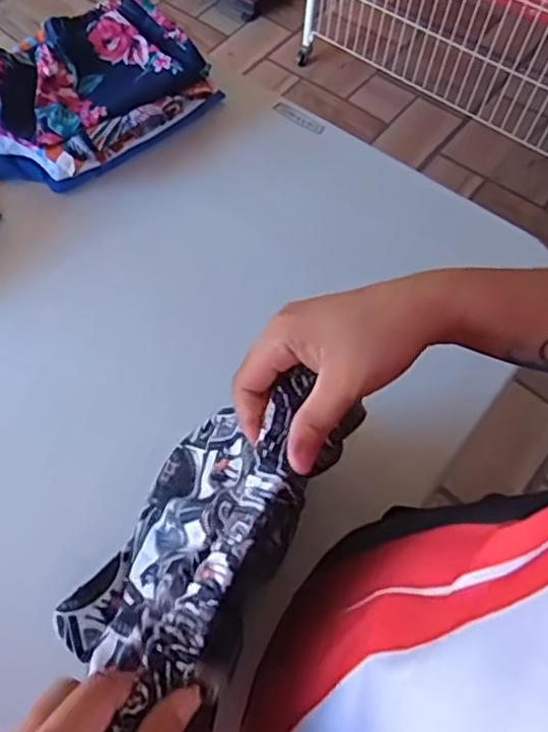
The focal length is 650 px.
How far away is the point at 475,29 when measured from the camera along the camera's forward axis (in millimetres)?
1929

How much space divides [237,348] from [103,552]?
29.8cm

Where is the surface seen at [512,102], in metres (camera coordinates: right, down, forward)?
(0.659, -0.755, 1.815)

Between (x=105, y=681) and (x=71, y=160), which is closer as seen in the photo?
(x=105, y=681)

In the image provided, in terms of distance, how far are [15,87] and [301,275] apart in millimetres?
425

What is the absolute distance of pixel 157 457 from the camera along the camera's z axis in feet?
2.891

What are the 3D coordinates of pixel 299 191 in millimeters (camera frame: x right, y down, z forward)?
(29, -220, 783)

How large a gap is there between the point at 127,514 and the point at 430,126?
137.7cm

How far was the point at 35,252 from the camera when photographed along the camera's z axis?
801 mm

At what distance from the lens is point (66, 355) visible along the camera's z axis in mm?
838

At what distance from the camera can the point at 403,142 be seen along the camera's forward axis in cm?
178.5

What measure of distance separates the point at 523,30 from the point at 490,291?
1909 mm

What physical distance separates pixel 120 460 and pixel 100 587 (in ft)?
0.975

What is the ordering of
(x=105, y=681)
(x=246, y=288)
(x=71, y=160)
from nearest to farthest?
(x=105, y=681), (x=71, y=160), (x=246, y=288)

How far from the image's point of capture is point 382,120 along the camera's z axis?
5.984ft

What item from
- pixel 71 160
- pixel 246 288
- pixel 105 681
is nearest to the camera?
pixel 105 681

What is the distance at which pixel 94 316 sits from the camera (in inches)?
33.22

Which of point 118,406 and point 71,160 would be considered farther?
point 118,406

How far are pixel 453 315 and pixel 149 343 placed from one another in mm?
557

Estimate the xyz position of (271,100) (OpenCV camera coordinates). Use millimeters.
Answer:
(-5, -359, 823)

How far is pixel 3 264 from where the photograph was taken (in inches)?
31.05

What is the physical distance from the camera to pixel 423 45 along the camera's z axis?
180.3 centimetres
